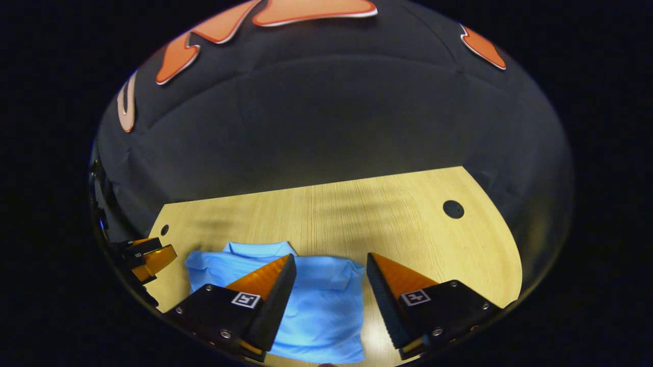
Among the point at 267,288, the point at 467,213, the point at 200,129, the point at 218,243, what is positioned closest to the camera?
the point at 267,288

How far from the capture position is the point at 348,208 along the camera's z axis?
0.318 metres

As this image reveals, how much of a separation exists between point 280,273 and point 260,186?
0.286 m

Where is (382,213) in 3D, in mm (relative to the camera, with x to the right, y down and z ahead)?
(104, 54, 295)

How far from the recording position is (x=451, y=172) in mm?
341

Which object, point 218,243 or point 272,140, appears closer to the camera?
point 272,140

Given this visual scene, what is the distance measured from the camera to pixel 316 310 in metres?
0.171

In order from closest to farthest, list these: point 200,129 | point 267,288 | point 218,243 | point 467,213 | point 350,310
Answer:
point 267,288 → point 350,310 → point 200,129 → point 467,213 → point 218,243

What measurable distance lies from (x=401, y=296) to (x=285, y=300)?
85 millimetres

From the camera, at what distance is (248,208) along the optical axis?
35.4 cm

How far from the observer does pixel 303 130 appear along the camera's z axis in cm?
23.9

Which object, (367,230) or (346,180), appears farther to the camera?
(346,180)

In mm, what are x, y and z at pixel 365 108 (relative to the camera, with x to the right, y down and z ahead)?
(56, -132, 208)

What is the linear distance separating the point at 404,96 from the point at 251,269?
1.314ft

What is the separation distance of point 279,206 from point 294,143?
16.3 cm

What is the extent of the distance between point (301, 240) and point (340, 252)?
0.072m

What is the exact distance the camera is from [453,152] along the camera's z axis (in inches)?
11.01

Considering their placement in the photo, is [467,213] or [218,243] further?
[218,243]

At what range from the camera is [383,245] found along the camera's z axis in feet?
0.806

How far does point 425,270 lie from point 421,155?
0.817 ft

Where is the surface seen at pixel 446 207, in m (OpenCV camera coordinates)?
(0.249, 0.045, 0.274)

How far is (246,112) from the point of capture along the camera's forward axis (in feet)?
0.658

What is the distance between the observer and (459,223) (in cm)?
23.8
